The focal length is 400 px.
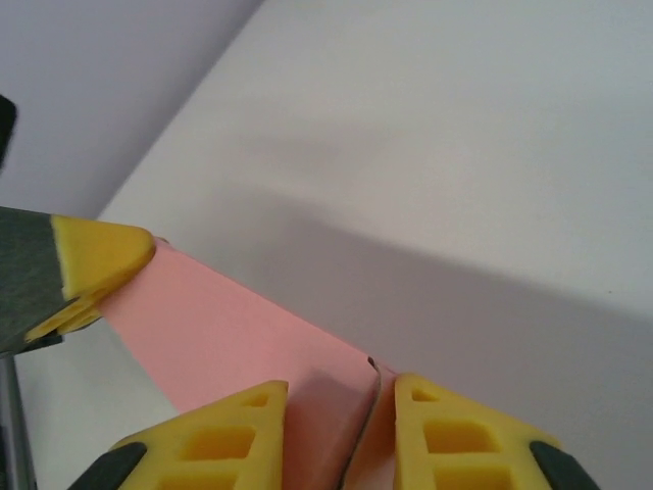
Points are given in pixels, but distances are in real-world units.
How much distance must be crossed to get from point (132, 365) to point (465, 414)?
12.50 inches

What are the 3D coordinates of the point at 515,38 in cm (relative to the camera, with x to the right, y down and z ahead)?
(12.1, -13.4, 25.6)

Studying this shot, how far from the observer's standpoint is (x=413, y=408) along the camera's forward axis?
75 mm

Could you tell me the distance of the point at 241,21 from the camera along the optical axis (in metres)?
0.66

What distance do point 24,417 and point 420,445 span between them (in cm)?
47.1

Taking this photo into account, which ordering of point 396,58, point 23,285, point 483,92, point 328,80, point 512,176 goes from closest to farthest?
point 23,285 → point 512,176 → point 483,92 → point 396,58 → point 328,80

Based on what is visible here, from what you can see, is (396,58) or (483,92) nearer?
(483,92)

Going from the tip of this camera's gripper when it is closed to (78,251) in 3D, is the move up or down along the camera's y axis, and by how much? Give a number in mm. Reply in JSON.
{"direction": "up", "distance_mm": 33}

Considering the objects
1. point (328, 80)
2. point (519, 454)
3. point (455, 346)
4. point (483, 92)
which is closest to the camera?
point (519, 454)

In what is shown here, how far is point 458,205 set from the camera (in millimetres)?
214

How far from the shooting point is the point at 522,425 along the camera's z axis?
6.8cm

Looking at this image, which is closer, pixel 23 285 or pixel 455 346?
pixel 23 285

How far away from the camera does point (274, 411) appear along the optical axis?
2.92 inches

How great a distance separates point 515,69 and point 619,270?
0.478 feet

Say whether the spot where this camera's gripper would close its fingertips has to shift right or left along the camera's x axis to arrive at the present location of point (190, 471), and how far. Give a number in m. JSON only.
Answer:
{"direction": "left", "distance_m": 0.021}

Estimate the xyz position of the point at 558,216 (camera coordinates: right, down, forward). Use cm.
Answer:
(10.4, -1.3, 17.9)

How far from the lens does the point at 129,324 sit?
0.485 ft

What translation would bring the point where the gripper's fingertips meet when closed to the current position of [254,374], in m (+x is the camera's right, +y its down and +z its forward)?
(-0.021, -0.001, 0.012)

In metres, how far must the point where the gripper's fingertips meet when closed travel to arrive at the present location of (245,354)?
0.03

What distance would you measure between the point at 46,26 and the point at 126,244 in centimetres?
53.5

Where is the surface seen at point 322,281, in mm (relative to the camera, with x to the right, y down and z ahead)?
(-3, 22, 245)

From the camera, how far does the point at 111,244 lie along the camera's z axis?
161mm

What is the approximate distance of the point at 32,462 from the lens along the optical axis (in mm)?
334

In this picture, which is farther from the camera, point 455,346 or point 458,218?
point 458,218

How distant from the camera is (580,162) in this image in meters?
0.19

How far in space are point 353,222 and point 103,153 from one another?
507mm
